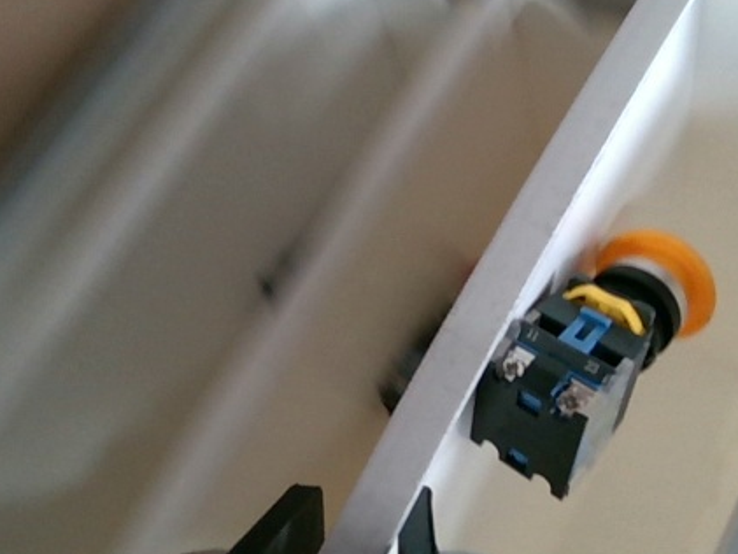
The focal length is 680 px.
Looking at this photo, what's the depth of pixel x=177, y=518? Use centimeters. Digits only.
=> 20.5
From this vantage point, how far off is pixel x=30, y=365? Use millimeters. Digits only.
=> 227
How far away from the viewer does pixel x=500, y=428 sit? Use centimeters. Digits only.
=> 16.5
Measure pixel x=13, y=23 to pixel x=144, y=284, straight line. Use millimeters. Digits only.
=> 113
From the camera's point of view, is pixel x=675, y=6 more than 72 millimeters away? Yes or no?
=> yes
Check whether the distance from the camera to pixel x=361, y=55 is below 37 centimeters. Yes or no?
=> yes
